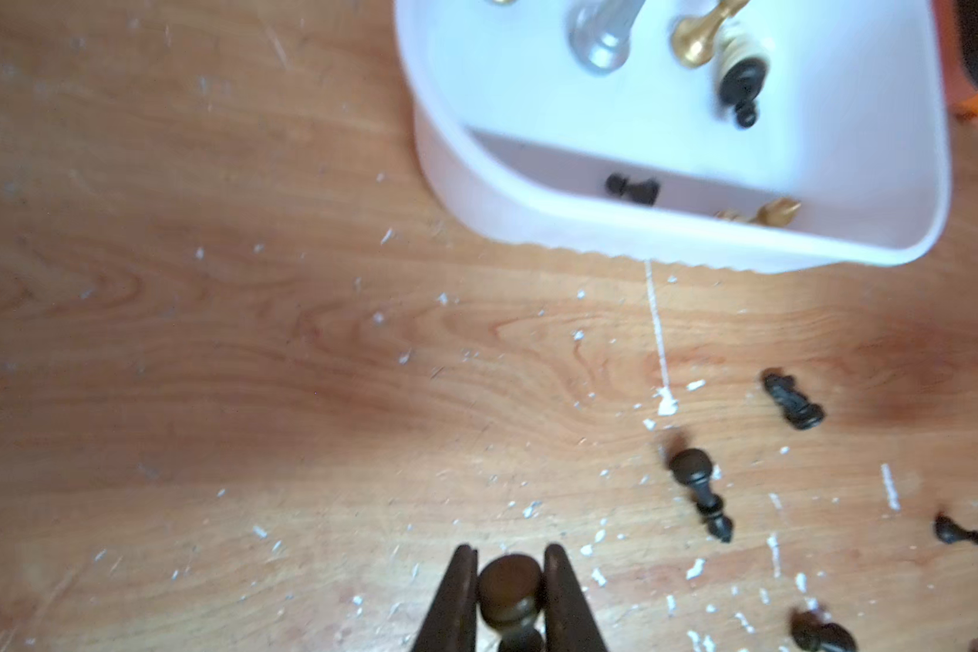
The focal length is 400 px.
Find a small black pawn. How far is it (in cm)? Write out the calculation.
Position in the image: (691, 465)
Edge pixels: (683, 450), (729, 541)
Size in pixels = sqrt((729 - 683)**2 + (541 - 450)**2) = 102 px
Actual size ~ 4.7 cm
Depth = focal length * actual size / size in pixels = 400 * 4.7 / 102 = 18.4 cm
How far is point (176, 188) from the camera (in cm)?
14.0
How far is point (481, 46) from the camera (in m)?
0.178
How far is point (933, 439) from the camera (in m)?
0.262
